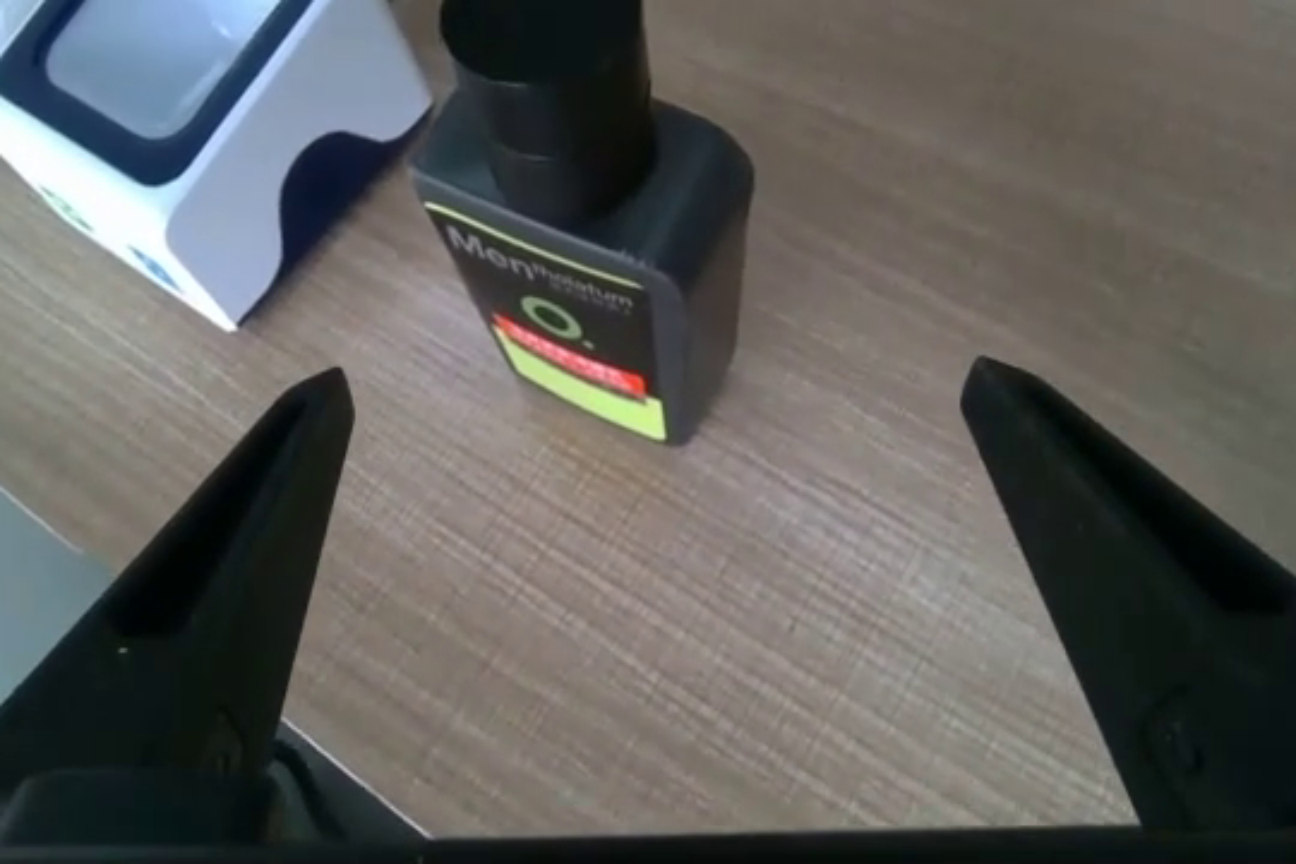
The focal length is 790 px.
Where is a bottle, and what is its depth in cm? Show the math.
Location: (584, 241)
Edge pixels: (418, 192), (742, 233)
Size in pixels = √((742 - 418)² + (233 - 192)²) = 327 px
True size ≈ 6.2 cm
Depth = focal length × true size / size in pixels = 790 × 6.2 / 327 = 15.0 cm
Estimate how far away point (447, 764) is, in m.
0.208
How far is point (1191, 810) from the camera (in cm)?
7.5
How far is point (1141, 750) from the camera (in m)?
0.082
